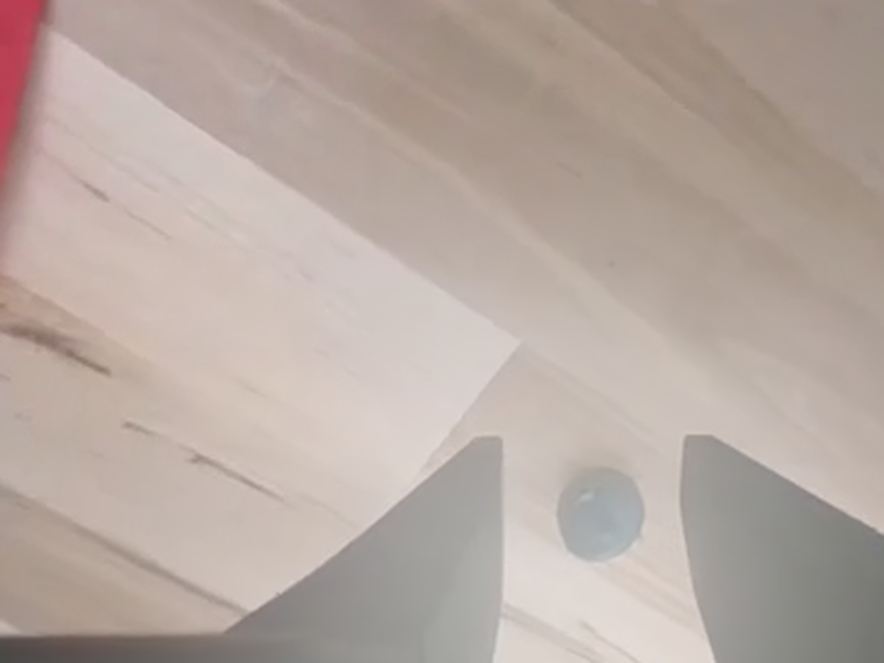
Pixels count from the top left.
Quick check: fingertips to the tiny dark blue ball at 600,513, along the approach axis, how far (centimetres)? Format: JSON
{"result_cm": 1.6}
